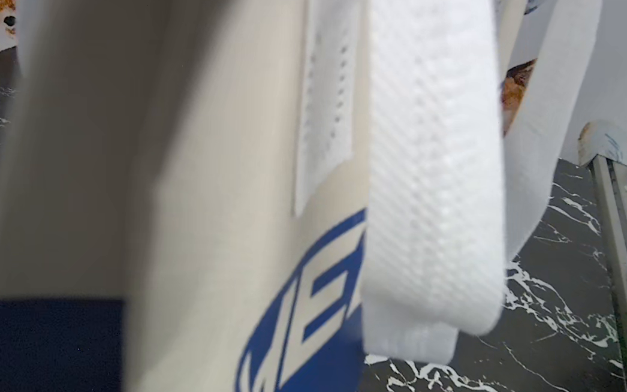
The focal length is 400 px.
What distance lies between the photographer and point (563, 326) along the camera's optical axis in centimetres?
35.7

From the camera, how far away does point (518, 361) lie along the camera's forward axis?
319mm

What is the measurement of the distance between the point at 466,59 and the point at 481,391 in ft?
0.926

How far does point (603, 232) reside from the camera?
47.6cm

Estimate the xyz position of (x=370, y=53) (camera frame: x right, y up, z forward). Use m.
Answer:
(0.009, 0.021, 0.067)

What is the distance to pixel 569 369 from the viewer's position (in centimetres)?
32.6

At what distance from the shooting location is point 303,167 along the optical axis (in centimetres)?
6.5

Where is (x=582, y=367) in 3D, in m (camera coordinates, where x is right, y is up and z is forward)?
(0.206, -0.125, 0.332)

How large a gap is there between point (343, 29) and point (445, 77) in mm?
20

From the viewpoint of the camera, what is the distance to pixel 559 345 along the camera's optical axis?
34.0 cm

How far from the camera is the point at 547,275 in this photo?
1.307ft

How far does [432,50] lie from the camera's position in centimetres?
6.8

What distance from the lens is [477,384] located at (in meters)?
0.294

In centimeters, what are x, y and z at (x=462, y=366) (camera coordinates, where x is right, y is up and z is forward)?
(10.6, -11.7, 30.2)
